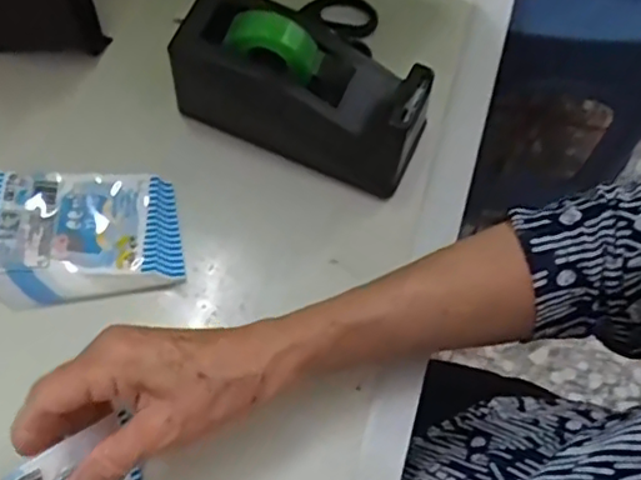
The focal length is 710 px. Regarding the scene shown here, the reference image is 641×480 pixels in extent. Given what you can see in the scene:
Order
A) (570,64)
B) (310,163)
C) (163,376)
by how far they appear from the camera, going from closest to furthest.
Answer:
1. (163,376)
2. (310,163)
3. (570,64)

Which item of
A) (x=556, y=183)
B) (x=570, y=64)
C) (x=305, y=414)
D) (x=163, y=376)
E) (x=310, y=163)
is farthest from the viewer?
(x=556, y=183)

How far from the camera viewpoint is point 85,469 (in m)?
0.311

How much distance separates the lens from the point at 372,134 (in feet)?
1.329

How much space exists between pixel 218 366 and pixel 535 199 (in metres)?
0.989

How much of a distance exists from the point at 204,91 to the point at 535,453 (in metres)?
0.295

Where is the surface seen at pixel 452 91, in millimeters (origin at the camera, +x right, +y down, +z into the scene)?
(84, -95, 481)

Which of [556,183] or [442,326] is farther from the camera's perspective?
[556,183]

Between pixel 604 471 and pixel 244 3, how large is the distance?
11.97 inches

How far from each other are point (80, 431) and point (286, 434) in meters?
0.119

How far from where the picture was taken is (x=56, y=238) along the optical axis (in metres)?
0.416

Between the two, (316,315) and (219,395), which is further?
(316,315)

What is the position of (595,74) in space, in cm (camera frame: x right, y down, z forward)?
(31.2, -18.8, 87.2)

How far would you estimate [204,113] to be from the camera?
447 mm

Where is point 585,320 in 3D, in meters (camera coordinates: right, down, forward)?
(0.135, 0.042, 0.383)

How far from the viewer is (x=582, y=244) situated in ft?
1.215

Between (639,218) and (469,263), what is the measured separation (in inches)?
3.20

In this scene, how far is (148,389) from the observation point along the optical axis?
31.2 cm

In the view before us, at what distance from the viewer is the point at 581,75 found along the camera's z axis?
2.860 ft

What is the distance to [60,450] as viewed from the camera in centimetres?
32.7

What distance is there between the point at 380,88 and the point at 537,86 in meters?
0.573

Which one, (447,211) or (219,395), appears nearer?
(219,395)

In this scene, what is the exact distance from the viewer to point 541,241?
372 mm
